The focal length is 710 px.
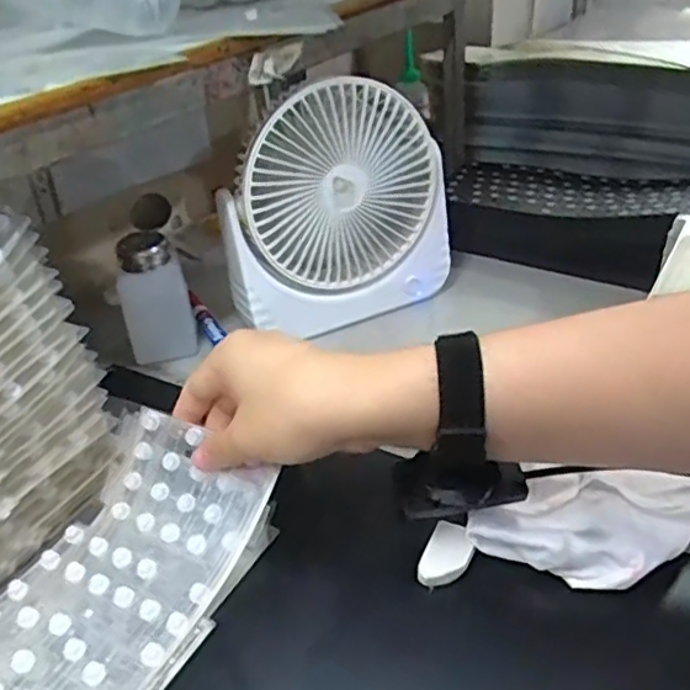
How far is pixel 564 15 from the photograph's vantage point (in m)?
1.78

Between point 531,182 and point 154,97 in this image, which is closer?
point 154,97

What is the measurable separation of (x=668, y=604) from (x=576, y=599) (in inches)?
1.80

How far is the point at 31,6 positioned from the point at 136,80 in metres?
0.09

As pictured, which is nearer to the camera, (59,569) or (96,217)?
(59,569)

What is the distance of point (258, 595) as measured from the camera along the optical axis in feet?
1.28

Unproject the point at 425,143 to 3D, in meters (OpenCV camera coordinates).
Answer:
(0.067, -0.167, 0.588)

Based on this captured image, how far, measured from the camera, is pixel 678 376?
0.30 metres

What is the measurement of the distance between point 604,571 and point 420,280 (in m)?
0.33

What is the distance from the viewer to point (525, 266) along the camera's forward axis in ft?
2.30

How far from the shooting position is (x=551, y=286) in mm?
671

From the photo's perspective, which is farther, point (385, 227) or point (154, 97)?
point (385, 227)

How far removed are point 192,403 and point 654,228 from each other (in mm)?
428

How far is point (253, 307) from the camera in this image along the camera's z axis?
582 millimetres

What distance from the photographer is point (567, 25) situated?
6.067 feet

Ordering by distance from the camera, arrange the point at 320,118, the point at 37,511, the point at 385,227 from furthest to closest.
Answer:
the point at 385,227
the point at 320,118
the point at 37,511

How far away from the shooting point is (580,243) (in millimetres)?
655

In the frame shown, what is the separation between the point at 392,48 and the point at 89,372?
0.70 meters

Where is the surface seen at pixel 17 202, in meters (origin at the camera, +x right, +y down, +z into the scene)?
(-0.308, -0.134, 0.666)

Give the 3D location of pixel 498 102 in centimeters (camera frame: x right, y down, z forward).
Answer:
(17.7, -27.9, 81.7)

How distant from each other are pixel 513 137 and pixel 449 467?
0.58 meters

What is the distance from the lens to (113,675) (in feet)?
1.14

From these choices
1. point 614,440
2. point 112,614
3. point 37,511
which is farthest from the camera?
point 37,511
